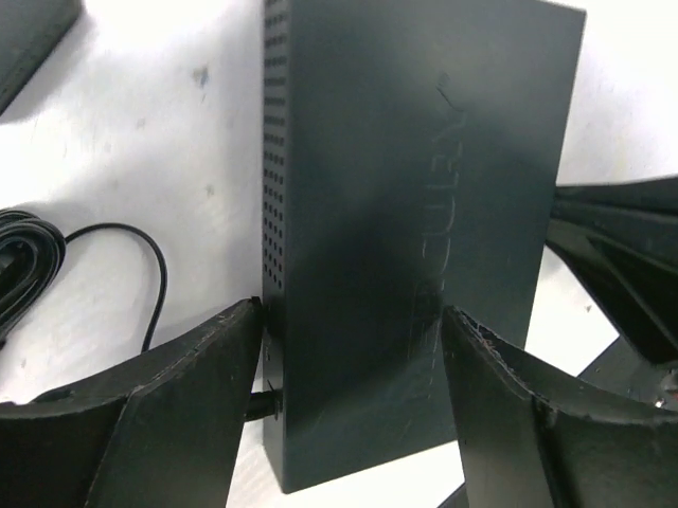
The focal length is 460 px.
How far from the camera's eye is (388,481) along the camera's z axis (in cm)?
20.8

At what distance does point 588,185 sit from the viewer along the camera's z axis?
161mm

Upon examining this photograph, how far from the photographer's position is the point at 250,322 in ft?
0.456

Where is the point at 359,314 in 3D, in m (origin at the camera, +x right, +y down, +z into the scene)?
(0.007, 0.019, 0.142)

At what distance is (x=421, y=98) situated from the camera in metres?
0.129

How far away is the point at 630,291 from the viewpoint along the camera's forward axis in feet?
0.498

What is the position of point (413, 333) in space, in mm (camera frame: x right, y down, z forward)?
(25, 27, 153)

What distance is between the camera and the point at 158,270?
137mm

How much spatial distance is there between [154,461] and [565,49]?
0.519 feet

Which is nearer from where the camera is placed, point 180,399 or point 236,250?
point 180,399

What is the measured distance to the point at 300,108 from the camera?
117 mm

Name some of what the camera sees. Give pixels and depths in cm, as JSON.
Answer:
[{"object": "switch", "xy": [395, 212], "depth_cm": 13.6}]

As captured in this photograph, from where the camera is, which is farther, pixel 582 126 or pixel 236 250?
pixel 582 126

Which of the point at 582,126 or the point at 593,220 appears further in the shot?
the point at 582,126

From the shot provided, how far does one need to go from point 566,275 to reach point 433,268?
0.341ft

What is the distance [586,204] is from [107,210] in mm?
152

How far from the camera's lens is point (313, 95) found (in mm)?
118
